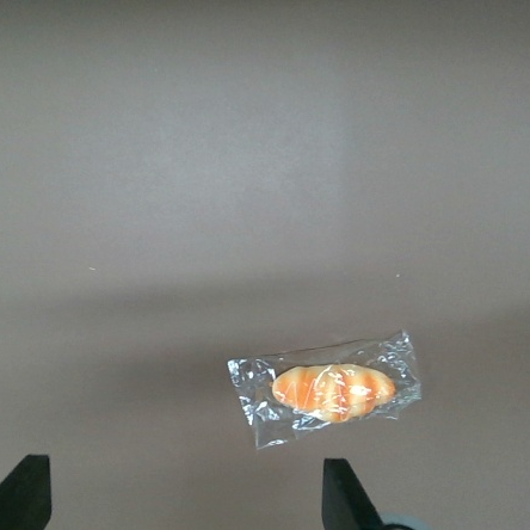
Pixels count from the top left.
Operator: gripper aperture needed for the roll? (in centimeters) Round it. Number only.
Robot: 6
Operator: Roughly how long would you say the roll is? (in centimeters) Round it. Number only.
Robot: 13
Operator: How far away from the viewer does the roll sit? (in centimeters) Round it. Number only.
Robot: 49
